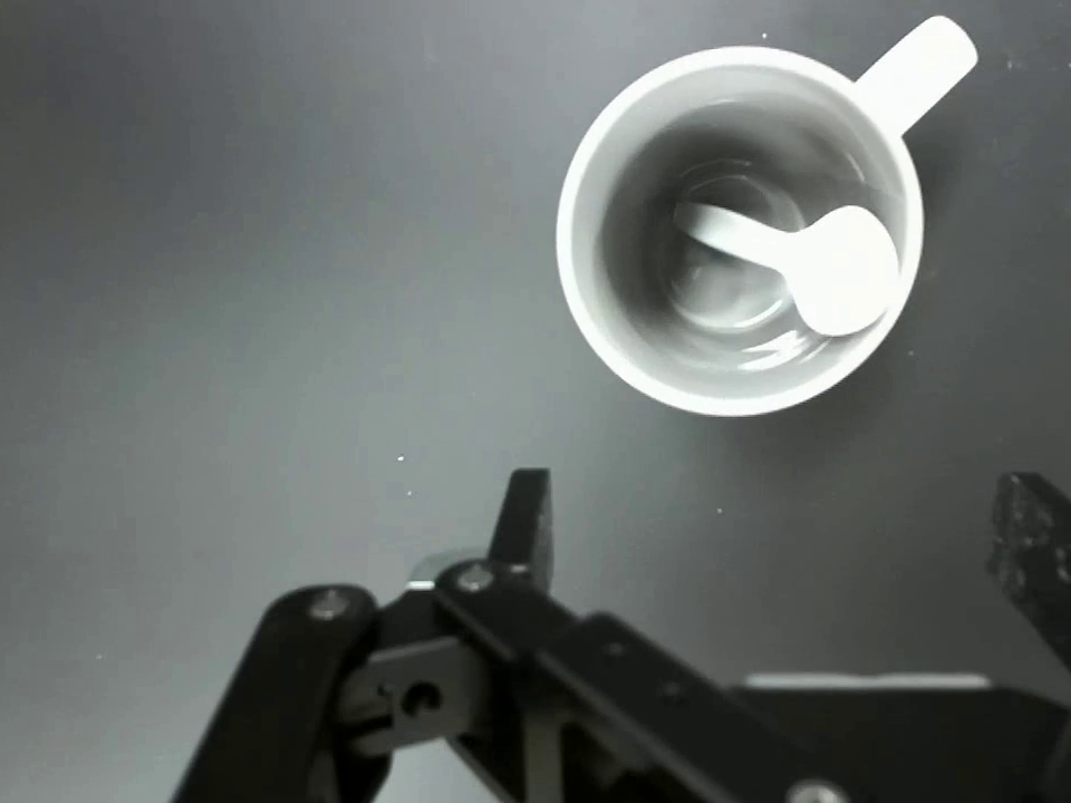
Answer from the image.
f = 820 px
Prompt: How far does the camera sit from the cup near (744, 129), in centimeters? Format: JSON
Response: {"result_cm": 23.9}

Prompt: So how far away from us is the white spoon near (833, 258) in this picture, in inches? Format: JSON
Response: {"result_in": 8.0}

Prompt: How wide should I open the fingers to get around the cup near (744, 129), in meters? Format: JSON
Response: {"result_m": 0.082}

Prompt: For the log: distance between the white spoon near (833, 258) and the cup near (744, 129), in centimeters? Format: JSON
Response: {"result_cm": 5.9}

